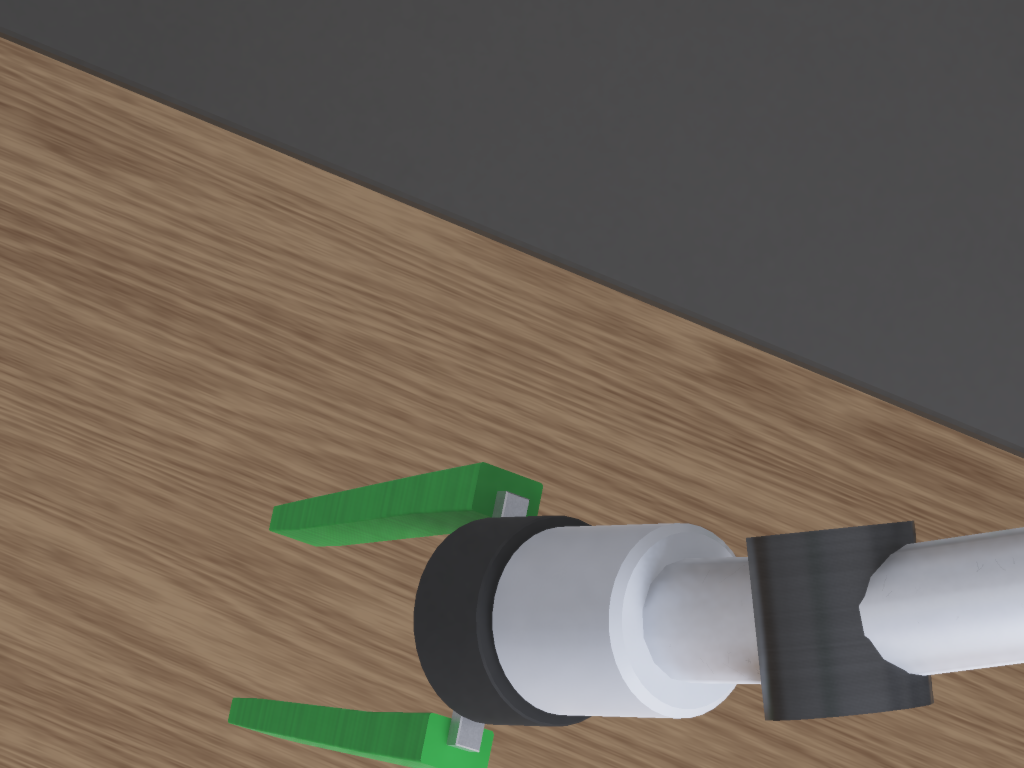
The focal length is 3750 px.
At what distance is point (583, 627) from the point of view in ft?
3.960

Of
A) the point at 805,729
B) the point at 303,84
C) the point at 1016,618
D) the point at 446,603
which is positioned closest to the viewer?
the point at 1016,618

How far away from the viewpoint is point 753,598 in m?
1.160

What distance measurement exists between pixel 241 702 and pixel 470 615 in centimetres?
15.8

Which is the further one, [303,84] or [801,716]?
[303,84]

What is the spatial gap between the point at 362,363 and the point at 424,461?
2.94 inches

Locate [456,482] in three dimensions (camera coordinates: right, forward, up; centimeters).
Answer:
(-1.9, 130.8, -3.4)

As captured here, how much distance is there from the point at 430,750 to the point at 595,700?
83 mm

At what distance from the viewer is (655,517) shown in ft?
7.894

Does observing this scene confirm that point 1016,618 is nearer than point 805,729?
Yes

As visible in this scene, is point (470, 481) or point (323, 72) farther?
point (323, 72)

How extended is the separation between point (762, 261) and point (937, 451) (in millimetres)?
879

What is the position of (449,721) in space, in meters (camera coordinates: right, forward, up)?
(-0.021, 1.286, -0.116)

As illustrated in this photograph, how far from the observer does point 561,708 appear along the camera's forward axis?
1.243 m

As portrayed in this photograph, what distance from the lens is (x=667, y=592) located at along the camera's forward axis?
119.7 cm

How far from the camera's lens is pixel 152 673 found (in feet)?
7.877

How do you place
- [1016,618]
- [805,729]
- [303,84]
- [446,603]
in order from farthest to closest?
[805,729] → [303,84] → [446,603] → [1016,618]

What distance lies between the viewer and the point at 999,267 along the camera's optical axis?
5.089ft

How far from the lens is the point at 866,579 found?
1136mm

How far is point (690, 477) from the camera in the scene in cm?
240.7

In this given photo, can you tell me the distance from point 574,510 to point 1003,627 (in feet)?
4.255

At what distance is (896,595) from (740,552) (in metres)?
1.276

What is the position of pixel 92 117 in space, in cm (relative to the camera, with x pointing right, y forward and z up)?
(-27.1, 241.8, 17.2)
